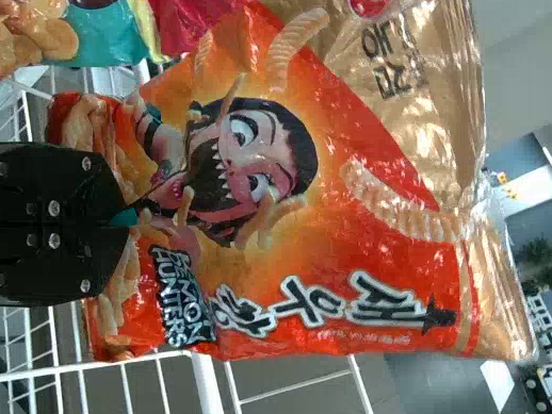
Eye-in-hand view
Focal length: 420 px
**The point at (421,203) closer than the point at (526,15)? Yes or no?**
yes

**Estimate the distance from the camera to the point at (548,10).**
112.4 centimetres

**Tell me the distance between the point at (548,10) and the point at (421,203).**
130.8 centimetres

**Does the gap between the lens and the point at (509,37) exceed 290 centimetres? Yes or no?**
no

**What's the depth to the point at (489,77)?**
131.6 centimetres

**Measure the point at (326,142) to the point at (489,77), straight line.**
140.3 centimetres

